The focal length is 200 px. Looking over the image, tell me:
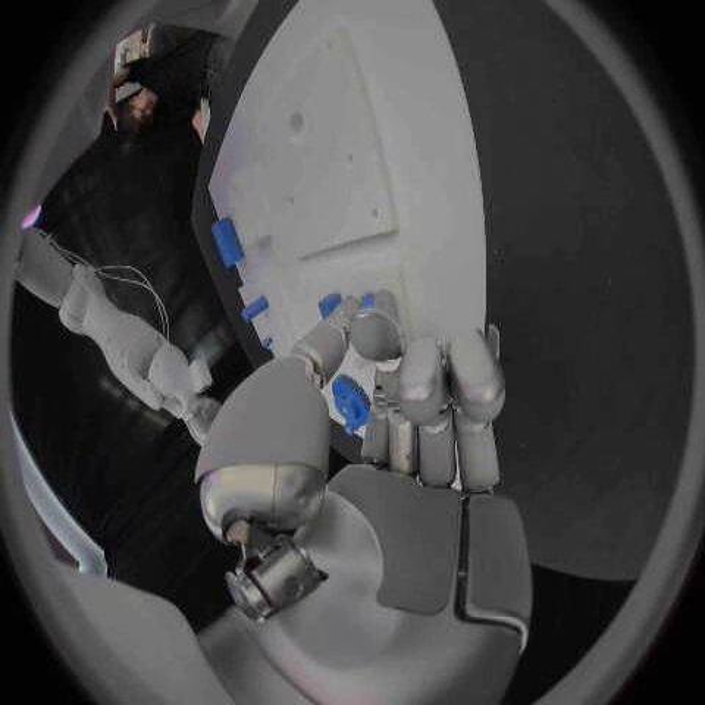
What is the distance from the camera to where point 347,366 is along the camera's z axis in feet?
0.74

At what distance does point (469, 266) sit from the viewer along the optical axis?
10.1cm

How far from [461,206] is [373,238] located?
6.2 centimetres

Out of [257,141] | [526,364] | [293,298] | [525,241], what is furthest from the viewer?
[293,298]

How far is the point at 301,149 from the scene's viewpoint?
4.65 inches

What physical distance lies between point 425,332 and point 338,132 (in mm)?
125

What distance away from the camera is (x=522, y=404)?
116 mm

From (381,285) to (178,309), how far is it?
98.9 cm

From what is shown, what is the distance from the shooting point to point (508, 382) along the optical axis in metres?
0.12

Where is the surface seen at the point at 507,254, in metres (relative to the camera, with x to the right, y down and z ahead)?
(0.083, -0.043, 0.086)

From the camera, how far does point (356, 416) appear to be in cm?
23.3

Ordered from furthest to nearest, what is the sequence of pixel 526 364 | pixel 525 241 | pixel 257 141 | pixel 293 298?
pixel 293 298 → pixel 257 141 → pixel 526 364 → pixel 525 241

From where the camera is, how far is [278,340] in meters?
0.30

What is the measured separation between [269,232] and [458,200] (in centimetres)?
19.4

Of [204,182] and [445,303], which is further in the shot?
[204,182]

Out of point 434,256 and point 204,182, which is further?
point 204,182

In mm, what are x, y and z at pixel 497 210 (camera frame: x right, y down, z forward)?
(74, -59, 79)

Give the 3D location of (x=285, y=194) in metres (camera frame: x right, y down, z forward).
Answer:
(-0.064, -0.113, 0.151)

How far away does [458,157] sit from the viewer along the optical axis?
0.249ft

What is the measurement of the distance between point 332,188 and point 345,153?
2.3 centimetres

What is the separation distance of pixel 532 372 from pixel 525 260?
6.1 centimetres

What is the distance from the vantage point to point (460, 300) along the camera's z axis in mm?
114

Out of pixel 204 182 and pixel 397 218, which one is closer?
pixel 397 218
